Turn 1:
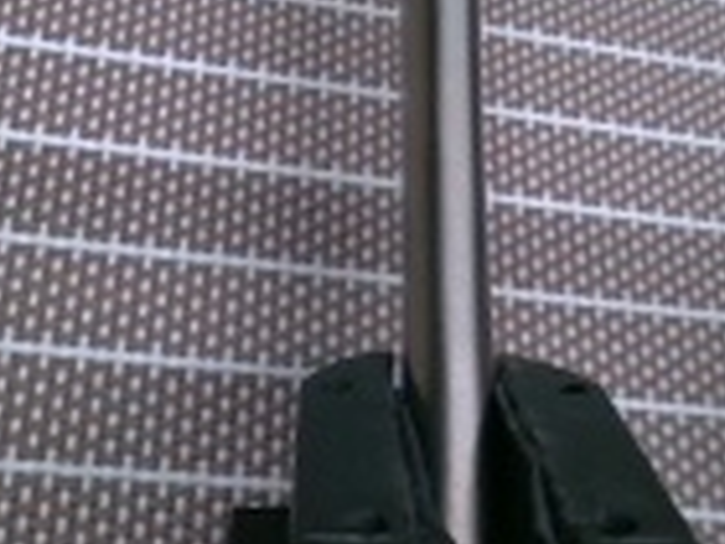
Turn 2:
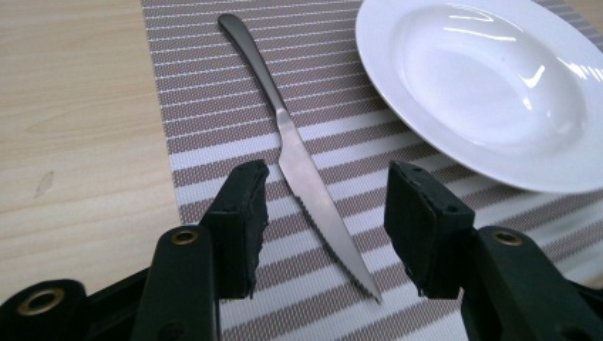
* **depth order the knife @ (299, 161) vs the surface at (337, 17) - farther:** The surface at (337, 17).
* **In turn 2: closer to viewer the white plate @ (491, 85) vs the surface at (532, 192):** The surface at (532, 192).
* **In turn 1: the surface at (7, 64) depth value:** 5.1 inches.
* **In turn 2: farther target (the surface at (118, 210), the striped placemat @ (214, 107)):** The striped placemat @ (214, 107).
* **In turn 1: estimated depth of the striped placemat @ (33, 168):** 4.9 inches.
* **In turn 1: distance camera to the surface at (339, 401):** 3.7 inches.
